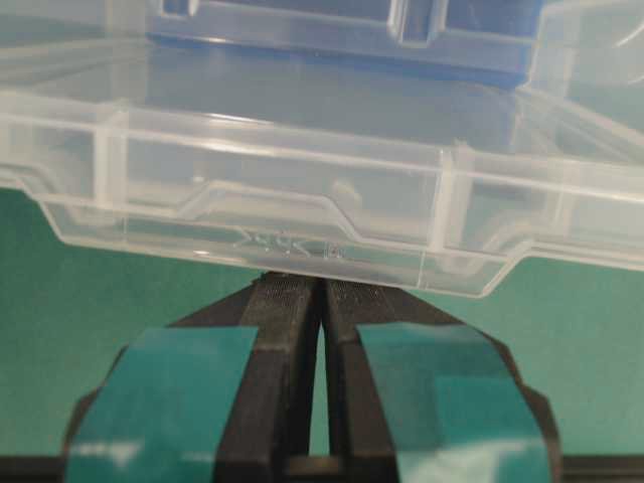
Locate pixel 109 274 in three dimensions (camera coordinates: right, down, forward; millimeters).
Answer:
(-98, 18, 311)

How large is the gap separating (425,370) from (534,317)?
23.9 centimetres

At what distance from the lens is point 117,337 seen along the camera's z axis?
0.320 meters

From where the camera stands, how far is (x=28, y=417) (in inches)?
13.23

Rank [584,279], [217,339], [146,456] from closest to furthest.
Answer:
[146,456] → [217,339] → [584,279]

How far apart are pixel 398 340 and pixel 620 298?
9.61 inches

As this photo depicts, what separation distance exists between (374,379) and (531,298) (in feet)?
0.785

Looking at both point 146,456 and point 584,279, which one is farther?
point 584,279

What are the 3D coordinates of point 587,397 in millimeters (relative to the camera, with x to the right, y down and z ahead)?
(133, 78, 308)

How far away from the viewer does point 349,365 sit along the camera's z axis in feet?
0.269

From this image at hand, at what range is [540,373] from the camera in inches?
12.07

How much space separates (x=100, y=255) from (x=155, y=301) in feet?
0.114

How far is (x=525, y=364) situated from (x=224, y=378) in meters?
0.260

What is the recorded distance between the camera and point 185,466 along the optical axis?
62 millimetres

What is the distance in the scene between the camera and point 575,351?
0.302 metres

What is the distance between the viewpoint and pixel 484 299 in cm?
30.0

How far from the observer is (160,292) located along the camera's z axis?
311 mm

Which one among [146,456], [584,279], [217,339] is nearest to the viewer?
[146,456]

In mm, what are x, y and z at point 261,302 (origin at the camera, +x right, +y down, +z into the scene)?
(-8, 11, 106)

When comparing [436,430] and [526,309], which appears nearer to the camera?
[436,430]

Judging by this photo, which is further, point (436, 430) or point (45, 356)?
point (45, 356)

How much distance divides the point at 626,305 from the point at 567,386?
0.158ft

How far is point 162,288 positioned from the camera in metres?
0.310
